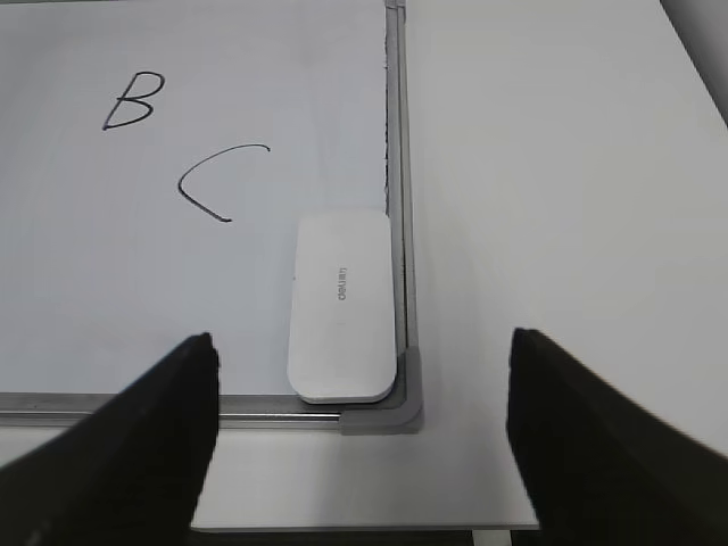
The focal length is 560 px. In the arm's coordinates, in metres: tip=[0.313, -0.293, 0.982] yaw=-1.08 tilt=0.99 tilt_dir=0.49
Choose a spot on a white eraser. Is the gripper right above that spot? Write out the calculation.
White eraser: at (342, 308)
Where the gripper would land: (360, 511)
Gap right in the image ≈ -0.010 m
Gap up in the image ≈ 0.107 m
Image right, in the arm's axes = (cos(yaw), sin(yaw)) = (cos(-1.08), sin(-1.08)) = (0.471, -0.882)
Image up, in the arm's axes = (-sin(yaw), cos(yaw)) = (0.882, 0.471)
Move = gap right * image right + gap up * image up = -0.010 * (0.471, -0.882) + 0.107 * (0.882, 0.471) = (0.090, 0.059) m
New position = tip + move = (0.313, -0.293) + (0.090, 0.059) = (0.403, -0.234) m
Distance to move = sqrt(0.090^2 + 0.059^2) = 0.108 m
Lined up (within 0.02 m)? 0.108 >= 0.02, so no
